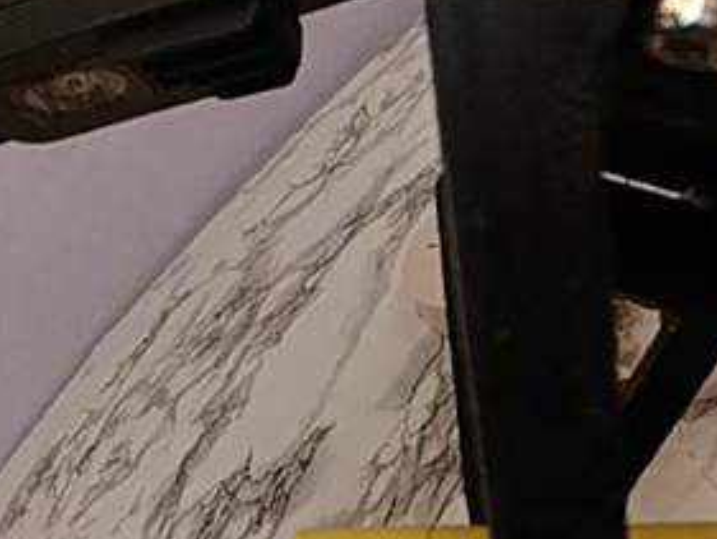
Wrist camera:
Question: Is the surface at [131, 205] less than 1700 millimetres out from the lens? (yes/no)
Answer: Yes

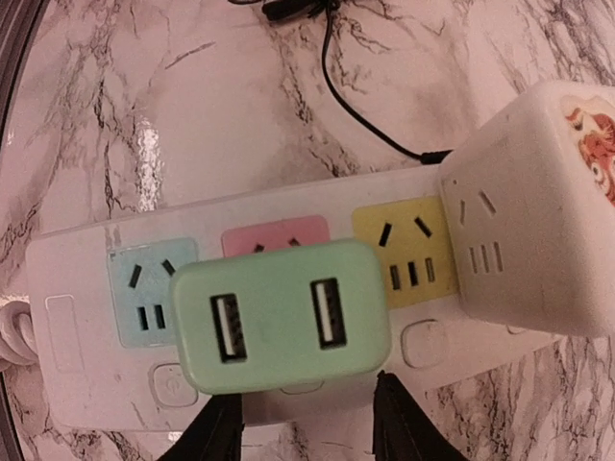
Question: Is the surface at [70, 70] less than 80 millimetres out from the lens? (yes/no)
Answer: No

